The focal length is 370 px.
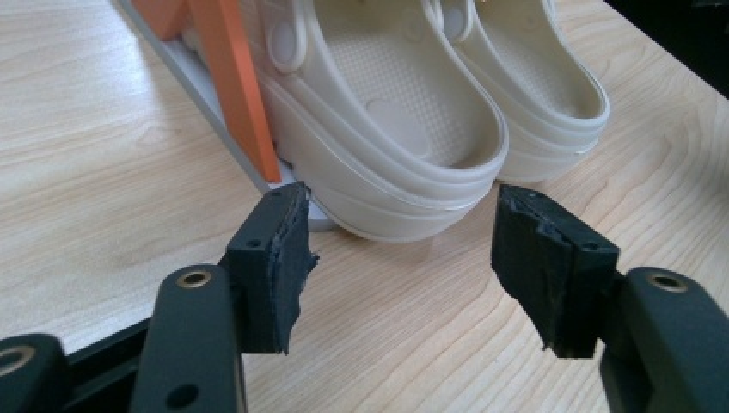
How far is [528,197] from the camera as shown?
96mm

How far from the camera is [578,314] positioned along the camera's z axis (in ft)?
0.248

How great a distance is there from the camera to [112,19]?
8.47 inches

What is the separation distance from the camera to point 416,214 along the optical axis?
0.493 ft

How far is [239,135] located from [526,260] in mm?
137

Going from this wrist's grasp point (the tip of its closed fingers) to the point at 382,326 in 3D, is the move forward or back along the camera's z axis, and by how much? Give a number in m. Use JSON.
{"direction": "forward", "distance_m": 0.053}

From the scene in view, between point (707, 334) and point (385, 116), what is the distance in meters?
0.143

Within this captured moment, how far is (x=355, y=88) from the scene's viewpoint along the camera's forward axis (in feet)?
0.608

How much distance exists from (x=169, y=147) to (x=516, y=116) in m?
0.173

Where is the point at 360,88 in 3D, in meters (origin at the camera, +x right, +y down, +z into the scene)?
(-0.001, -0.058, 0.186)

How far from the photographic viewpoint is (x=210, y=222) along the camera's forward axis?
0.168 metres

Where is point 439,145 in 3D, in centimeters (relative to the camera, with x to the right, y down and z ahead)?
(3.6, -2.8, 17.4)

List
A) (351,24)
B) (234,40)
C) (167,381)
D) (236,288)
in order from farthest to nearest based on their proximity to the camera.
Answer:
(351,24) > (234,40) > (236,288) > (167,381)

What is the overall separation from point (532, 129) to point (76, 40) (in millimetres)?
246

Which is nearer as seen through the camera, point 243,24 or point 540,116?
point 243,24

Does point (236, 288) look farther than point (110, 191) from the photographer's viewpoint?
No

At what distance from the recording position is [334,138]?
148 millimetres

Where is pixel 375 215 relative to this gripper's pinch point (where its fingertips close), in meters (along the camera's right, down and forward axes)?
(-0.005, -0.002, 0.042)

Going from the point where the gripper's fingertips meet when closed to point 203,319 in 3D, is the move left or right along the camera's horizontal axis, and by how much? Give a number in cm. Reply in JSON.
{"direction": "left", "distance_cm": 3.7}

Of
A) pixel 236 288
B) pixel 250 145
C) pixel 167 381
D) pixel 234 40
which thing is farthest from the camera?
pixel 250 145

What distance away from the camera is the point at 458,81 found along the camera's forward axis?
17.7cm

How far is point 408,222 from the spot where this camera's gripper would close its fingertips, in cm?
4.3

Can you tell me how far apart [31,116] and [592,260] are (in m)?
0.225

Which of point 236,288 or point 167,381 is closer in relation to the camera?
point 167,381

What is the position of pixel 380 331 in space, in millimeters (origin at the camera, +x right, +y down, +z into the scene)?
(8, 55, 163)

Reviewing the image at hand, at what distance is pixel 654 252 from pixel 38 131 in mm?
363

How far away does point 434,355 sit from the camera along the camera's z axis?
165mm
